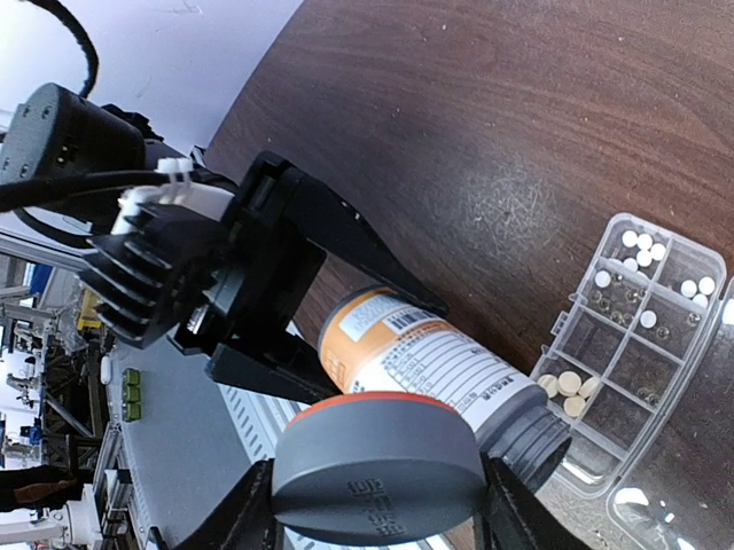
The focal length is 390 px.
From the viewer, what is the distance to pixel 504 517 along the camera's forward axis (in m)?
0.065

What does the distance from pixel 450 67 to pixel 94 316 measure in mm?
946

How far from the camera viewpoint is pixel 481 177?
240mm

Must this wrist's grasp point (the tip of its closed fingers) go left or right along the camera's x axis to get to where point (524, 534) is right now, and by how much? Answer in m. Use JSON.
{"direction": "right", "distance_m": 0.026}

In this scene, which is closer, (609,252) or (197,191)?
(197,191)

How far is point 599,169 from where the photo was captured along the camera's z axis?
18.9 cm

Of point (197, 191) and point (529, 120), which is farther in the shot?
point (529, 120)

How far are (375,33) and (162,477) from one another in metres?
0.625

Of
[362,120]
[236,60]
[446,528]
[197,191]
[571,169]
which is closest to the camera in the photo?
[446,528]

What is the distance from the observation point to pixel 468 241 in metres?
0.235

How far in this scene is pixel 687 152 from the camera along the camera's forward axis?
0.506ft

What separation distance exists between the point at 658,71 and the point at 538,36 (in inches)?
3.78

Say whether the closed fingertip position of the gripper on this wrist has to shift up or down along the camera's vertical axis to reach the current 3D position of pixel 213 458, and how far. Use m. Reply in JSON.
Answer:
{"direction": "down", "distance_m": 0.144}

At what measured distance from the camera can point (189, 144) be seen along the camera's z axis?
2.067 feet

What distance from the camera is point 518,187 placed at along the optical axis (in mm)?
220

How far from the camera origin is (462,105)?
0.865 ft

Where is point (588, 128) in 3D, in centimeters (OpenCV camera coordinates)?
(12.9, -8.6, 19.7)

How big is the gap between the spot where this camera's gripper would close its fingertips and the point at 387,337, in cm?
5.8

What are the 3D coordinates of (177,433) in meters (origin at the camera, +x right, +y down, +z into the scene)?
(-0.252, 0.208, 0.429)

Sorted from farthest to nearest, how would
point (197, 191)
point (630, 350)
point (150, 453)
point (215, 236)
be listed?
point (150, 453)
point (630, 350)
point (197, 191)
point (215, 236)

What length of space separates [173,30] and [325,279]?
0.529 m

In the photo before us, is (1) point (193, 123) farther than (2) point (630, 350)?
Yes

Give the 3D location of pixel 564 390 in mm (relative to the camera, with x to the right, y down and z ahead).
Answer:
(96, 59, 172)

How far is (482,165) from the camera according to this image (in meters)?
0.241

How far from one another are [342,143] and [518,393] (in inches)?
11.43

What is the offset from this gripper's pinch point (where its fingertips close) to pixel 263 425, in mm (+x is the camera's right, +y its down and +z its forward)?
(-99, 81, 225)

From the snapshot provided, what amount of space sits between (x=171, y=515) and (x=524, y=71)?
0.627 metres
